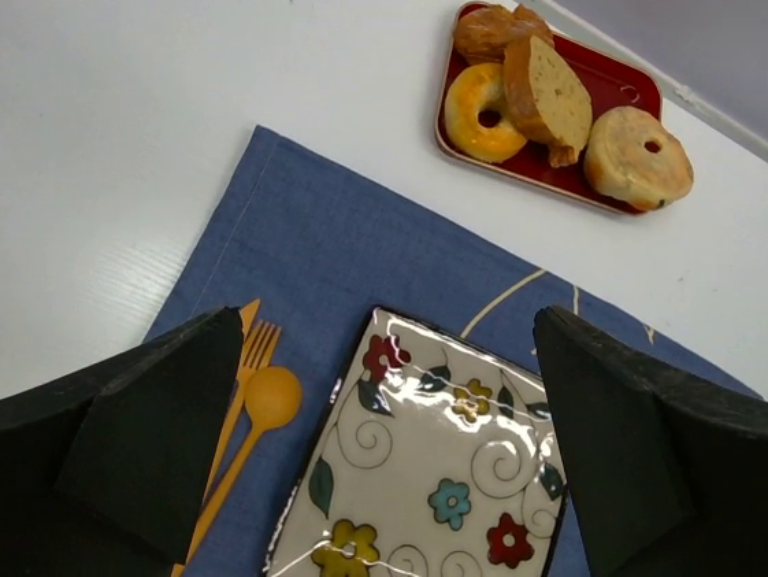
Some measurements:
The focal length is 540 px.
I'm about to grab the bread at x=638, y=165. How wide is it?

Approximately 10.7 cm.

